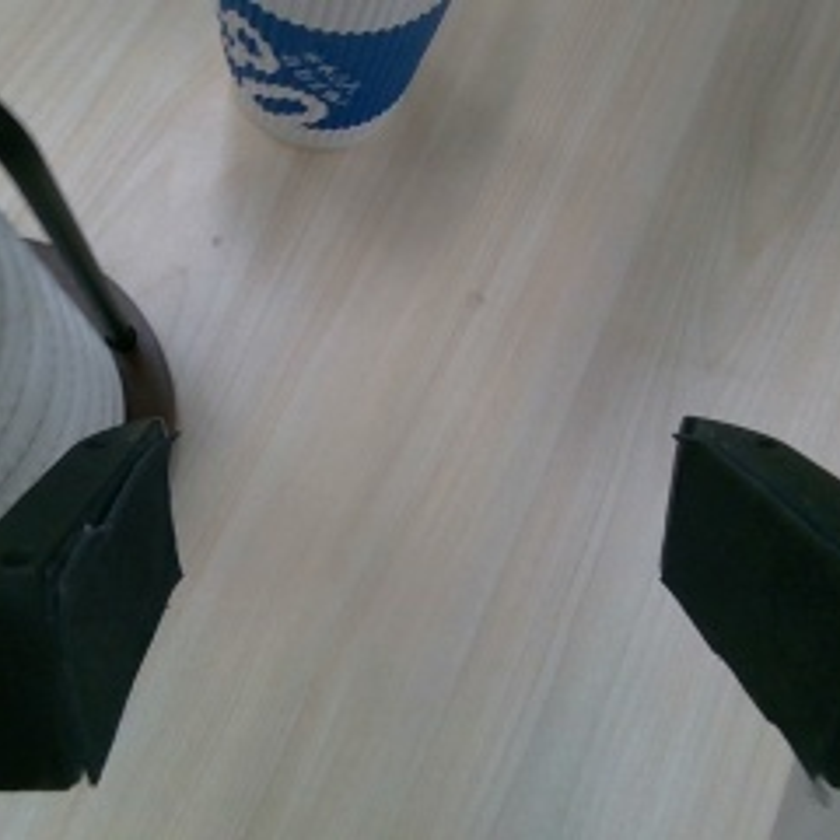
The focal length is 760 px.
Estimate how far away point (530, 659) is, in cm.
23.1
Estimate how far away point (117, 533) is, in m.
0.081
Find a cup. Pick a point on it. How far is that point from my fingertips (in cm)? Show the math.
Where the fingertips would meet: pixel (412, 471), depth ≈ 11.4 cm
Cup: pixel (323, 54), depth ≈ 19.5 cm
Ahead = object depth − fingertip depth = 19.5 − 11.4 = 8.1 cm
Right of the fingertips ≈ -1.6 cm
Down from the fingertips ≈ -10.2 cm
Straight-line distance = √(ahead² + right² + down²) = √(8.1² + (-1.6)² + (-10.2)²) = 13.1 cm
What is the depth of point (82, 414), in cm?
17.3
